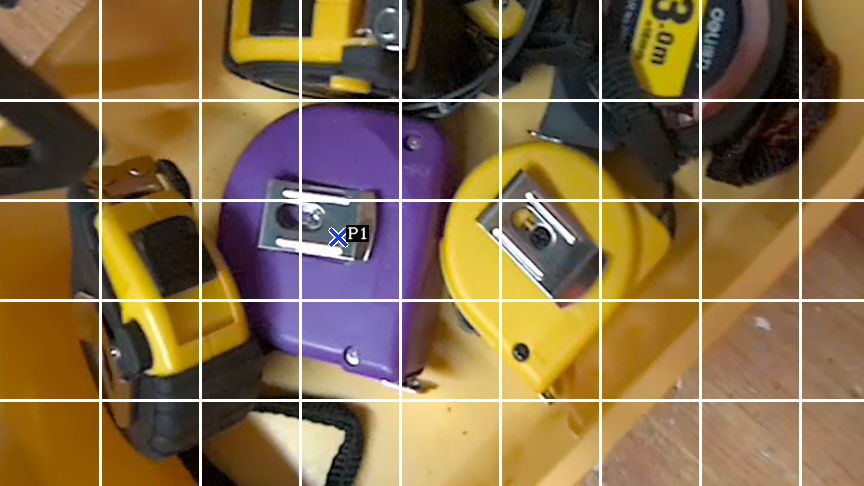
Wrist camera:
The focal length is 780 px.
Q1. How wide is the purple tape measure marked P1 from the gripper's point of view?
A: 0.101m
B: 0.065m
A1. B

